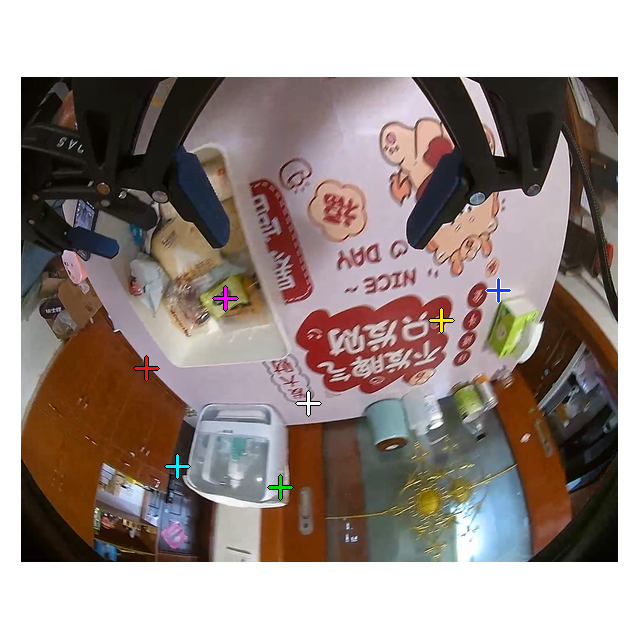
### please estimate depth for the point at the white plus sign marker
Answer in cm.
60.3 centimetres or so.

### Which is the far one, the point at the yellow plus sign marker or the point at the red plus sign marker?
I think the point at the red plus sign marker.

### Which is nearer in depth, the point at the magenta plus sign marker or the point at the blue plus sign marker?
That's the point at the magenta plus sign marker.

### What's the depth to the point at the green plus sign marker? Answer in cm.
The point at the green plus sign marker sits about 45.1 centimetres away.

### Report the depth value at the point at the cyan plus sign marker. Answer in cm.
About 185.9 centimetres.

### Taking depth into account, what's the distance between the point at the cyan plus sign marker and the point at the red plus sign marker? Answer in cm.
~139.8 centimetres

